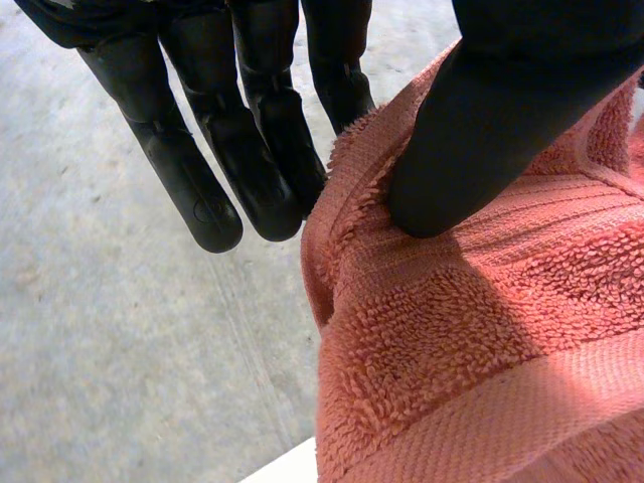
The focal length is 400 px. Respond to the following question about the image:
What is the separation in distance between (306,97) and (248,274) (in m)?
0.361

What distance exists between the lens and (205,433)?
1.995ft

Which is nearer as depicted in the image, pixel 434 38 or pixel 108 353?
pixel 108 353

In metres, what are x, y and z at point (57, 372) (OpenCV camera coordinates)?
(-0.368, 0.178, 0.544)

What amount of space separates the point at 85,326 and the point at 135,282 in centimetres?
9.0

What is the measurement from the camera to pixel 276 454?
0.645m

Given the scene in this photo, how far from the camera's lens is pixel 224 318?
644 millimetres

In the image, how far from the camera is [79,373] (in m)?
0.554

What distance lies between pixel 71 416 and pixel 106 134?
416 millimetres

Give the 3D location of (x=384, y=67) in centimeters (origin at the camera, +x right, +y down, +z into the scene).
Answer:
(13.4, -38.3, 85.1)

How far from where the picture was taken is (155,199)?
62.7 cm

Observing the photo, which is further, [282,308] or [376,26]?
[376,26]

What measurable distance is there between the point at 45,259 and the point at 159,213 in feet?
0.546

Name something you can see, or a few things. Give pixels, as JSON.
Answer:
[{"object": "towel", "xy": [483, 343]}]

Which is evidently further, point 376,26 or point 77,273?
point 376,26

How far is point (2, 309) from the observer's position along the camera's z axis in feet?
1.735

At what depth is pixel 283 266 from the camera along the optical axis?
696 millimetres

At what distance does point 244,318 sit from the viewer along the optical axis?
65.7 centimetres
